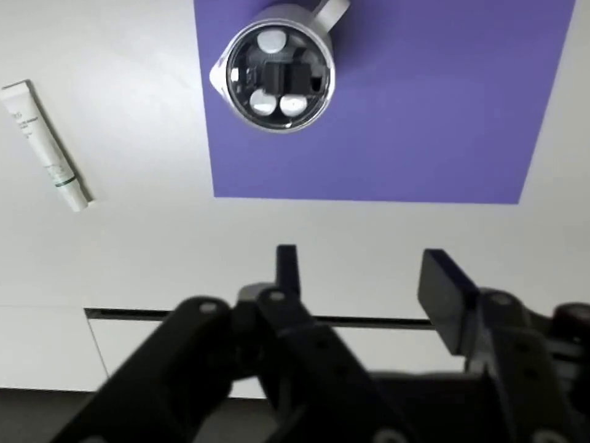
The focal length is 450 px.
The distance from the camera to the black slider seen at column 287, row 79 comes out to thirty-four centimetres.
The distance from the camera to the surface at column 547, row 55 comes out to forty-one centimetres.
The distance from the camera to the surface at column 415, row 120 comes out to forty-five centimetres.
